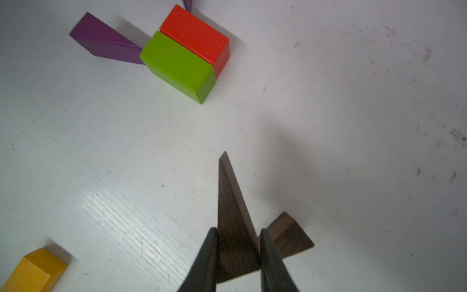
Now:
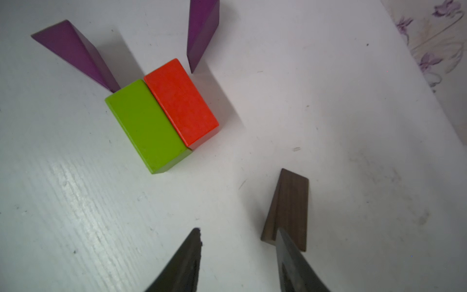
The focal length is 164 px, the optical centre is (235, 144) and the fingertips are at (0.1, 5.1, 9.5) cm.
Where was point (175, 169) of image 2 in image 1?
[209, 99]
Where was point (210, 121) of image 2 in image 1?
[221, 39]
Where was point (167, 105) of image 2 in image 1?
[184, 41]
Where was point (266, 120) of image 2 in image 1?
[263, 32]
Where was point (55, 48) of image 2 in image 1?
[89, 35]
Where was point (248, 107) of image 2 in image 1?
[244, 29]
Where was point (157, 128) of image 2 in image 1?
[185, 59]
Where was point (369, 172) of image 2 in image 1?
[364, 38]
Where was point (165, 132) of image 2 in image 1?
[192, 60]
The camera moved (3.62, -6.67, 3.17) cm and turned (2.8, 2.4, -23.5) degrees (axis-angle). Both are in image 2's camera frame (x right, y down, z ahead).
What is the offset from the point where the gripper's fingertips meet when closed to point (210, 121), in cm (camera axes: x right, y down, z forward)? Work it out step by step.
In image 1: (221, 39)
Lens distortion: small, but non-square pixels can throw off triangulation
Depth by eye ≈ 12.5 cm
Right of the camera ≈ -1.9 cm
Down from the camera ≈ -1.6 cm
Offset = (right, down, depth) - fingertips = (-1.9, -1.6, 12.5) - (0.1, 5.1, 9.5) = (-2.0, -6.7, 3.0) cm
Between the fingers? no
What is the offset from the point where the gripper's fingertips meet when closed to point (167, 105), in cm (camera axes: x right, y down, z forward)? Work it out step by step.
In image 1: (184, 41)
Lens distortion: small
Corrected for the turn = (184, 41) rotated by (-2.8, -2.4, 23.5) degrees = (221, 38)
Shift in y = 38 - 105 = -67 px
Pixels from centre = 38 - 144 = -106 px
Depth = (focal length · move down - pixels from centre · move ahead) / shift = (164 · (-6.67) - (-106) · 3.17) / (-67) = (-1093.88 - (-336.02)) / (-67) = -757.86 / (-67) = 11.3 cm
Right of the camera ≈ -4.7 cm
Down from the camera ≈ -2.5 cm
Offset = (right, down, depth) - fingertips = (-4.7, -2.5, 11.3) - (0.1, 5.1, 9.5) = (-4.8, -7.6, 1.8) cm
Between the fingers? no
